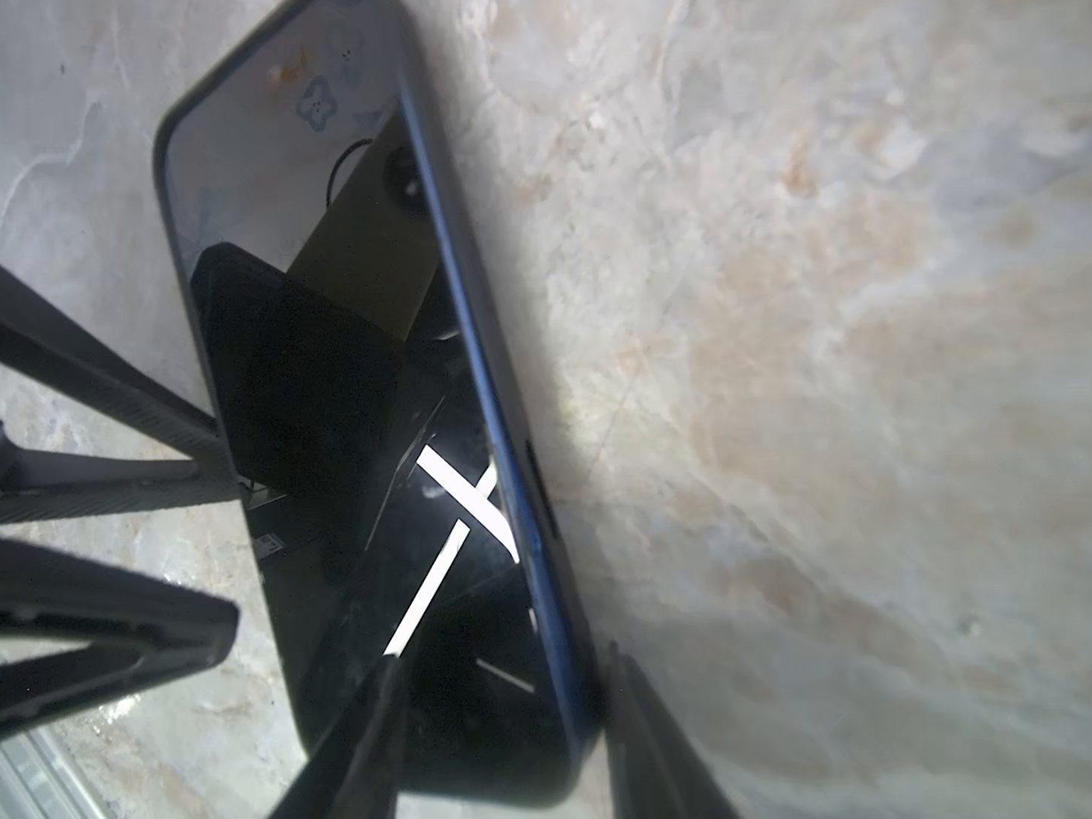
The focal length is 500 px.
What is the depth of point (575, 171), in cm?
9.0
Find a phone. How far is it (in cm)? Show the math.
Position in the image: (408, 547)
Endpoints: (257, 28), (477, 797)
Size in the image = √((477 − 257)² + (797 − 28)²) = 800 px
Actual size ≈ 15.7 cm
Distance from the camera = focal length × actual size / size in the image = 500 × 15.7 / 800 = 9.8 cm
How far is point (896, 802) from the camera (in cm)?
8.2
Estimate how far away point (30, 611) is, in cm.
7.6
